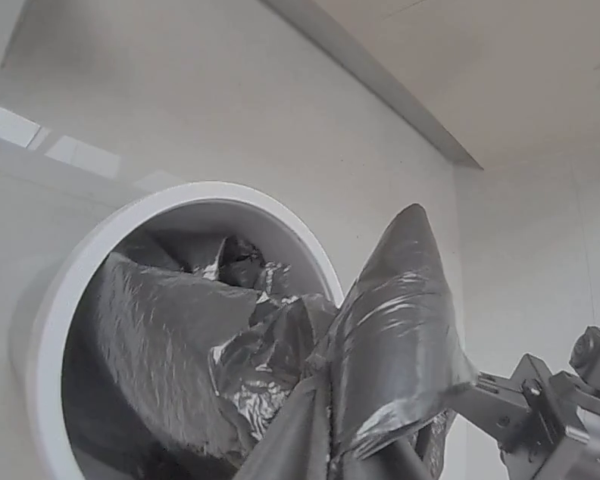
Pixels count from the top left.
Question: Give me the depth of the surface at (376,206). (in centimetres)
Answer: roughly 87.5 cm

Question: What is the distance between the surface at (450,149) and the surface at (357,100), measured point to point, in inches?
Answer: roughly 19.7 in

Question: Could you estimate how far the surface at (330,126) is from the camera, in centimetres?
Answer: roughly 77.6 cm

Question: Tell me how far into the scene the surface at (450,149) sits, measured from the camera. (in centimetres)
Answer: roughly 122.0 cm

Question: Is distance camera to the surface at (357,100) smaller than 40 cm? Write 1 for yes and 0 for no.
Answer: 0

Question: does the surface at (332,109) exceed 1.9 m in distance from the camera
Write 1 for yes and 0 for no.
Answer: 0

